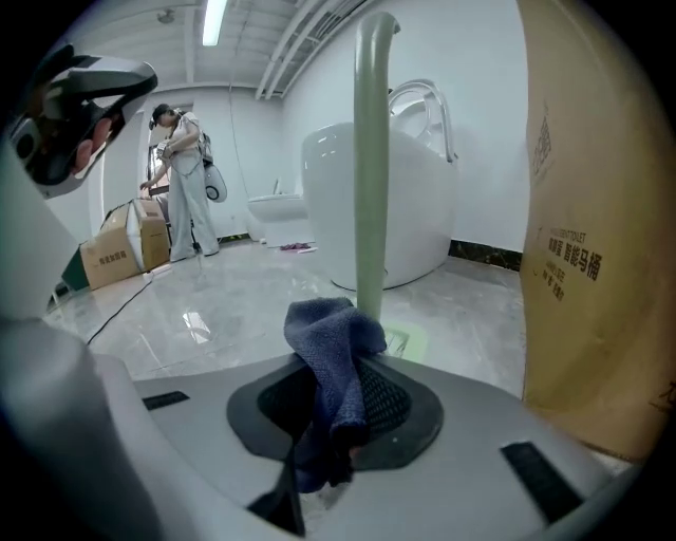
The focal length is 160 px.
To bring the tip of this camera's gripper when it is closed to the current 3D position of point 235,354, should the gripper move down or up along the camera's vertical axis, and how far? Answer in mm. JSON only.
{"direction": "down", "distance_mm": 96}

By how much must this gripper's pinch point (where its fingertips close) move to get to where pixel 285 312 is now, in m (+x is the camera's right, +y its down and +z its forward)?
(-0.125, 0.046, 0.267)

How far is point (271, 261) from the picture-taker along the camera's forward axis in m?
0.865

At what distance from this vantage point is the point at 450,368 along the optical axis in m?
0.195

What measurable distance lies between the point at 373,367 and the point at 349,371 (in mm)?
18

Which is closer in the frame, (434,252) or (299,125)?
(434,252)

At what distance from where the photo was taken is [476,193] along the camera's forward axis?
0.613 metres

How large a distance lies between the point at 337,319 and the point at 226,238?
2.831 meters

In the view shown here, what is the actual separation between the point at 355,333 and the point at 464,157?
1030mm

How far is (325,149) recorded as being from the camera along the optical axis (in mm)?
314

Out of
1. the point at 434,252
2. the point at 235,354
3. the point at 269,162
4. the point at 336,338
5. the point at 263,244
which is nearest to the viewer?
the point at 336,338

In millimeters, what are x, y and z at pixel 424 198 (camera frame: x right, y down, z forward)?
(250, -219, 416)

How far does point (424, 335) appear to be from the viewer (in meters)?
0.274

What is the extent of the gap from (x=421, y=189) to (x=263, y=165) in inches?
111.63

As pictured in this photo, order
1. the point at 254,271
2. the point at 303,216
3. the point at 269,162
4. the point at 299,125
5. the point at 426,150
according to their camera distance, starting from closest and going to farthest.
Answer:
the point at 426,150 → the point at 254,271 → the point at 303,216 → the point at 299,125 → the point at 269,162

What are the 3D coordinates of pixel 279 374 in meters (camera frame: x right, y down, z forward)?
(-0.030, 0.051, 0.069)

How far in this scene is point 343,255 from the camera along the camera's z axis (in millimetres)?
427

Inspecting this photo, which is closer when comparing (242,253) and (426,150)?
(426,150)

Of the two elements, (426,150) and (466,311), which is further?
(426,150)

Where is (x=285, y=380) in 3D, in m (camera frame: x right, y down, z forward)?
(-0.026, 0.053, 0.067)

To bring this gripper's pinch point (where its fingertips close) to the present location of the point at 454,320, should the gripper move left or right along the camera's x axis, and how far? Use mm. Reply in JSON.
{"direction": "right", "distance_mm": 261}

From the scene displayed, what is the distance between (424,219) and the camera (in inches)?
17.61

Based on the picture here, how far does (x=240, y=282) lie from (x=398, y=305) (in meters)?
0.574

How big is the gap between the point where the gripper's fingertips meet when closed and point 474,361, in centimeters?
26.0

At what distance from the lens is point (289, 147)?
81.39 inches

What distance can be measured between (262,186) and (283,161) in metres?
0.580

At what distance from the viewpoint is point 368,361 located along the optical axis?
0.086 m
